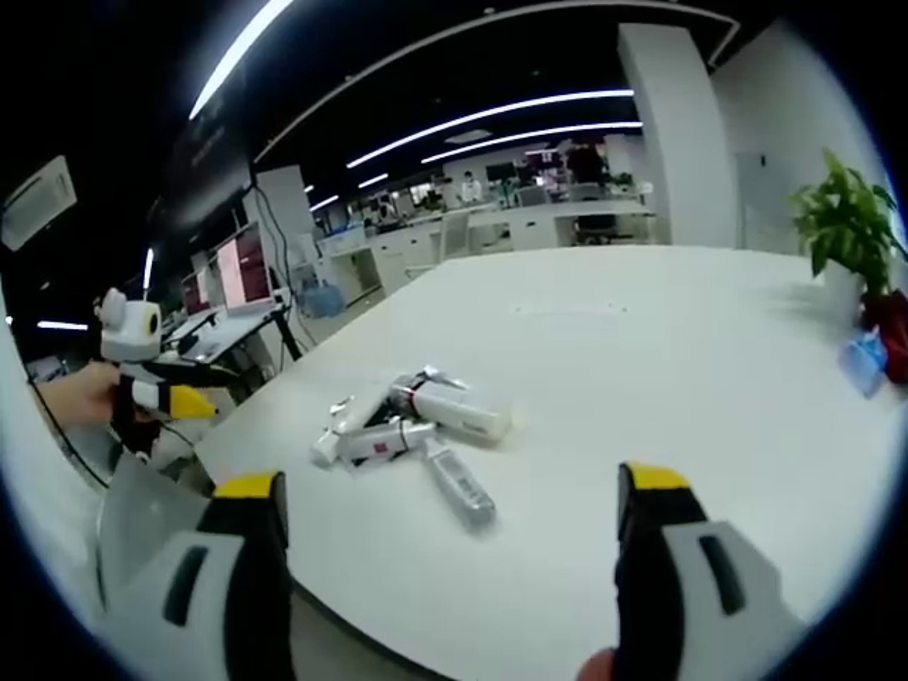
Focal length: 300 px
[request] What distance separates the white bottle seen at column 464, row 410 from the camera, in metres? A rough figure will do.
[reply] Roughly 0.33 m.
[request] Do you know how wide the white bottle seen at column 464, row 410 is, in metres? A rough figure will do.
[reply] Roughly 0.05 m.
